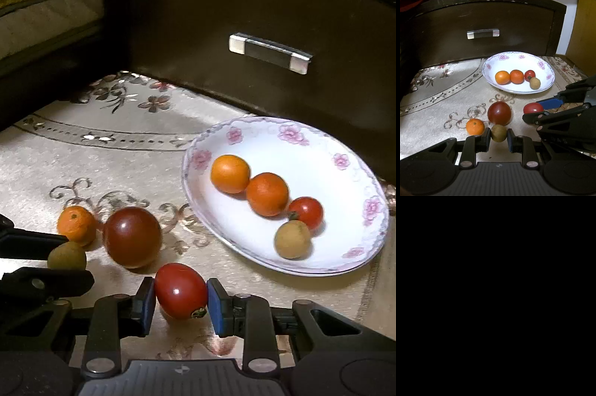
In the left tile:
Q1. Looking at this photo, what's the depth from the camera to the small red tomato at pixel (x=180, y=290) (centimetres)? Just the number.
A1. 12.8

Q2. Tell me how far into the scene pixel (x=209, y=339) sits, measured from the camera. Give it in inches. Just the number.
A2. 6.2

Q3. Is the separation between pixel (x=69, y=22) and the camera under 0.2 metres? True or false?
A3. false

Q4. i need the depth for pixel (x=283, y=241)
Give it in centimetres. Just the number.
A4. 18.3

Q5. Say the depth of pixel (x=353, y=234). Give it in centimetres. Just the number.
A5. 20.3

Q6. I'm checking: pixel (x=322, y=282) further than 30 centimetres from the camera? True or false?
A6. false

